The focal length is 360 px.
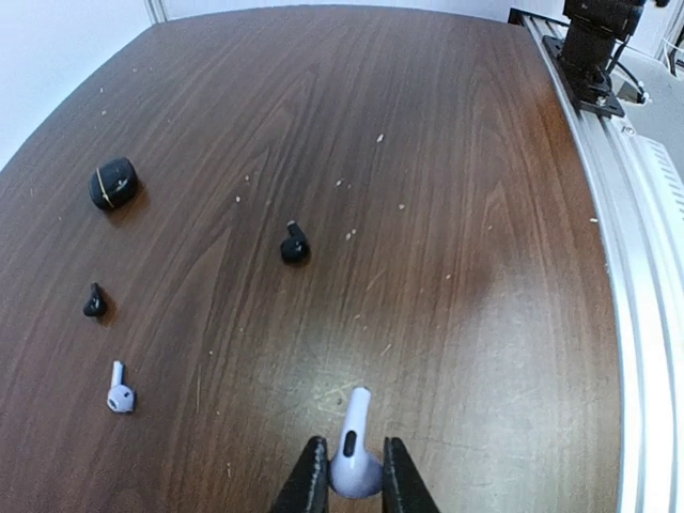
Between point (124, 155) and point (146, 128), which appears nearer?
point (124, 155)

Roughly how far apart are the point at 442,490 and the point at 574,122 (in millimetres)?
349

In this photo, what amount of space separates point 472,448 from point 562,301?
0.354 ft

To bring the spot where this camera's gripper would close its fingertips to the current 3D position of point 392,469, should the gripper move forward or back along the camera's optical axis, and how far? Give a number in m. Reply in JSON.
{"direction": "back", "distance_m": 0.019}

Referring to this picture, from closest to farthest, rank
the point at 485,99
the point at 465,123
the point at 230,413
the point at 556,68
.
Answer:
1. the point at 230,413
2. the point at 465,123
3. the point at 485,99
4. the point at 556,68

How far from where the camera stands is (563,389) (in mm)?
172

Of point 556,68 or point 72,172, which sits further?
point 556,68

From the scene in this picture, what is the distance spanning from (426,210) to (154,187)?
0.732 feet

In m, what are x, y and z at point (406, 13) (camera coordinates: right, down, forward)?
(0.085, -0.388, 0.452)

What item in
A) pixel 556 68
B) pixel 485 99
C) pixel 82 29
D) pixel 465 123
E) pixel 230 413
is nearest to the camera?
pixel 230 413

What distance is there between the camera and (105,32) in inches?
18.05

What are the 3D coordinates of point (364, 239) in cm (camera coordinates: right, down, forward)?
(0.9, -1.8, 23.1)

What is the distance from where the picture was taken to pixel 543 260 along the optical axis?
21.7cm

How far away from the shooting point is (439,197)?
24.8 centimetres

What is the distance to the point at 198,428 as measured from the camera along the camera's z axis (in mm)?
172

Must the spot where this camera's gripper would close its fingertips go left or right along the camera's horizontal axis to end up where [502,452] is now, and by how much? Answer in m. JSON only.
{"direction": "right", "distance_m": 0.077}

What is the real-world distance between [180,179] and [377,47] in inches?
11.12

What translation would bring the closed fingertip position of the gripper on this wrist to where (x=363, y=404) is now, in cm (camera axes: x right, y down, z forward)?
(0.3, -1.3, 0.7)

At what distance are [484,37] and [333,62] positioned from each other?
0.222 metres

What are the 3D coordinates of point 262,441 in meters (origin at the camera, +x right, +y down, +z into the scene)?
(-0.046, 0.090, 0.168)

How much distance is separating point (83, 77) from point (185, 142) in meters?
0.407

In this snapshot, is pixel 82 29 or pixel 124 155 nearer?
pixel 124 155

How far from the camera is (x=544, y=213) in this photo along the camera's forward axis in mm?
238

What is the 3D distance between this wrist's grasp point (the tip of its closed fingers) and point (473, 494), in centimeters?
10.1

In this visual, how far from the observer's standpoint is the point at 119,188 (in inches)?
9.82

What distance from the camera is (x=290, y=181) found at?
0.859 feet

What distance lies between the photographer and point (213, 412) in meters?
0.176
